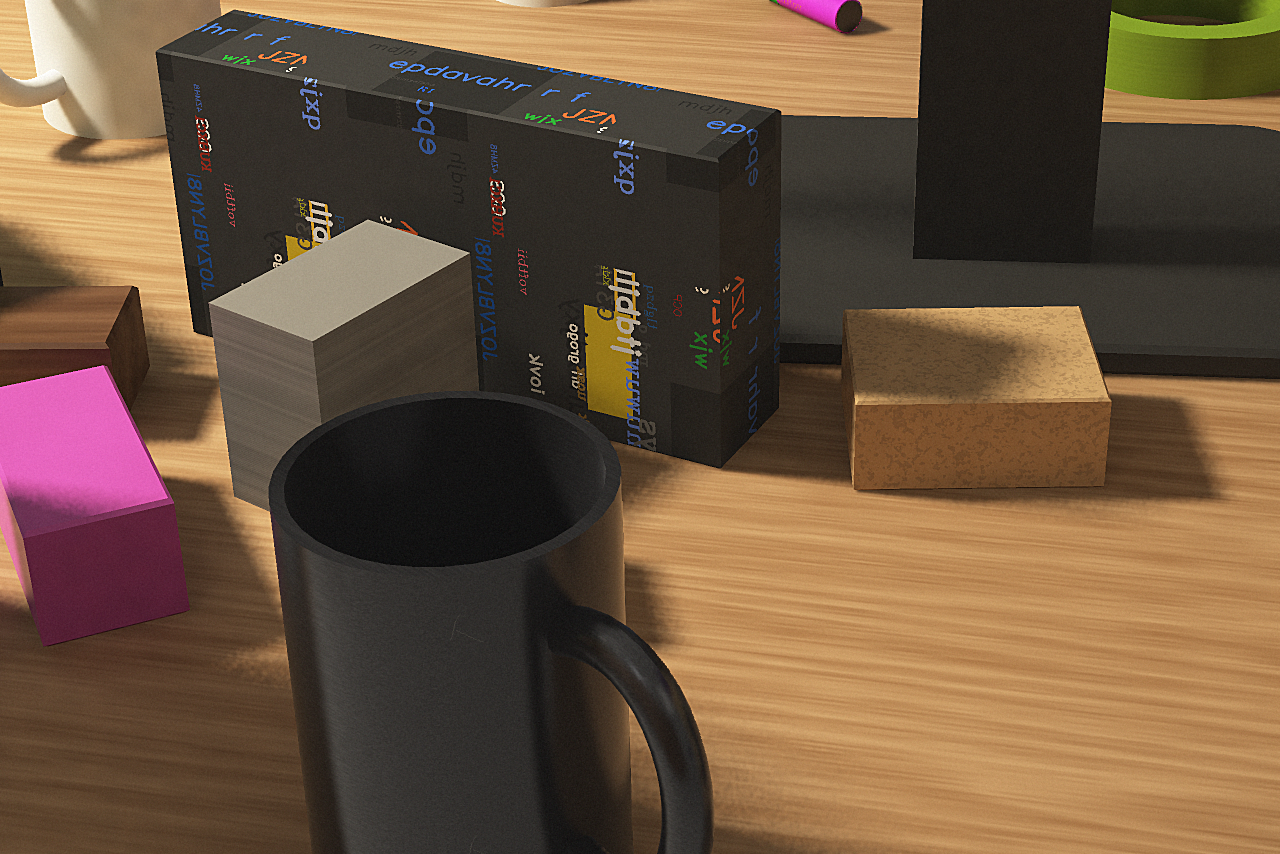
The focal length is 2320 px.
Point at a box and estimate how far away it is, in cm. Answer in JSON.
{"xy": [973, 399], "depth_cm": 61.6}
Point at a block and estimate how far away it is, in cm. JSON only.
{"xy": [85, 509], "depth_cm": 56.7}
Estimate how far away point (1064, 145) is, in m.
0.704
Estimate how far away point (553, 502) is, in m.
0.482
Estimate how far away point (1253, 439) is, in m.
0.649
